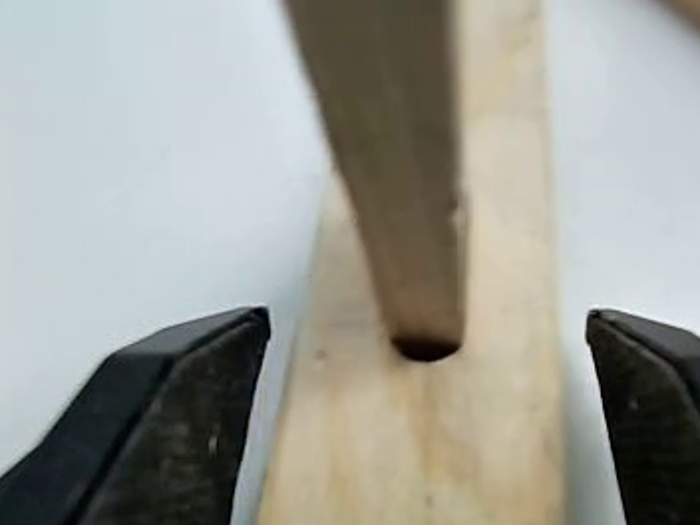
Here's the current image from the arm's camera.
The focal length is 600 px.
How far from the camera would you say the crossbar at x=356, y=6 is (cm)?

Approx. 4.0 cm.

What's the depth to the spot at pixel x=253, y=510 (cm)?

Approx. 10.0 cm.

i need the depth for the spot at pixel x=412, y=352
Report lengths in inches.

Approx. 3.5 in.

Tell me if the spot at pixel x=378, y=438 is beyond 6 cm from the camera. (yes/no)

Yes.

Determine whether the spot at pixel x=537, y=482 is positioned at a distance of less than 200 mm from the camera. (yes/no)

Yes.

